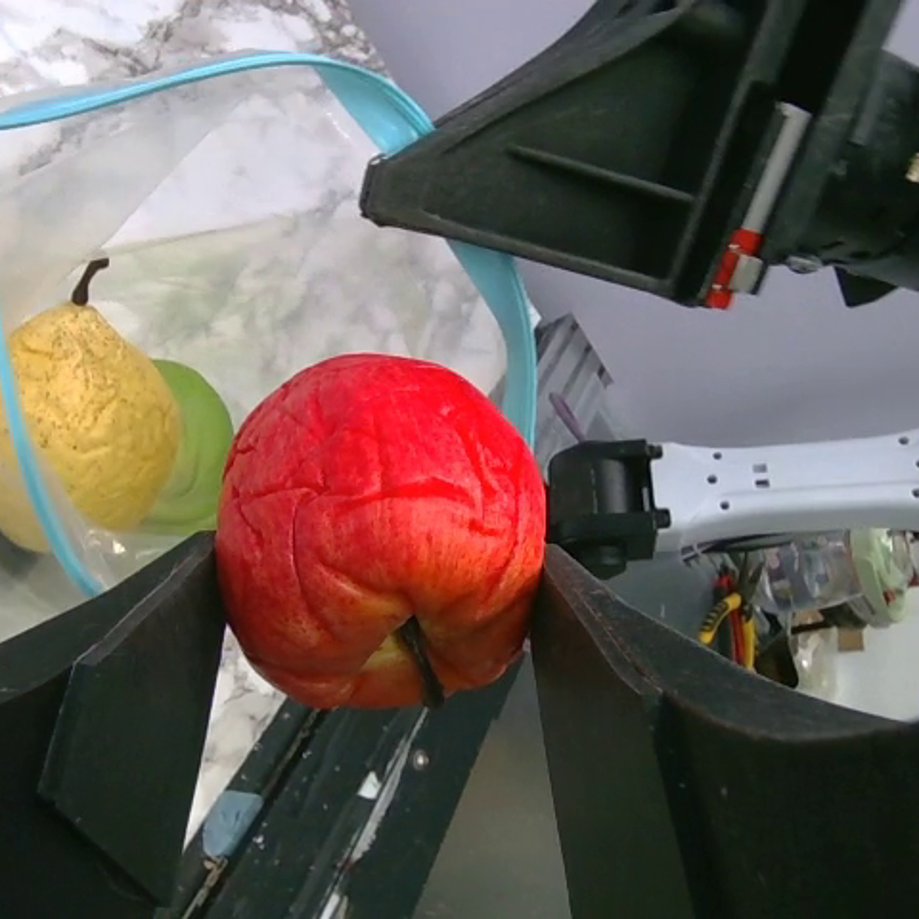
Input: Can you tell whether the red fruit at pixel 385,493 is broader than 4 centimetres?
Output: yes
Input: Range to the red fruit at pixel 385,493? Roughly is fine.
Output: The red fruit at pixel 385,493 sits about 0.12 metres away.
